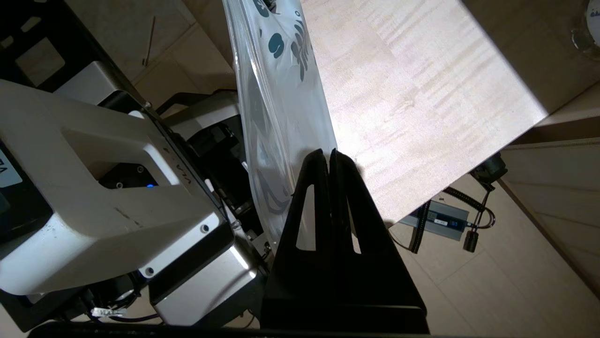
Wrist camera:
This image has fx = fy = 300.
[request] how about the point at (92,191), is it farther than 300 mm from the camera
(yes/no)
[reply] no
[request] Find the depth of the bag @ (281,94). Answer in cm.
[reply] 15.7 cm from the camera.
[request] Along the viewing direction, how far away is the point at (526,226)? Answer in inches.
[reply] Roughly 38.4 in from the viewpoint.
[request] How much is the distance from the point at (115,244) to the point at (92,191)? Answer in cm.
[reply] Roughly 4.3 cm.
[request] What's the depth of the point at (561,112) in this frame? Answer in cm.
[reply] Estimated at 26.0 cm.
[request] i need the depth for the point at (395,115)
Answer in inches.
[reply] That's 11.2 in.
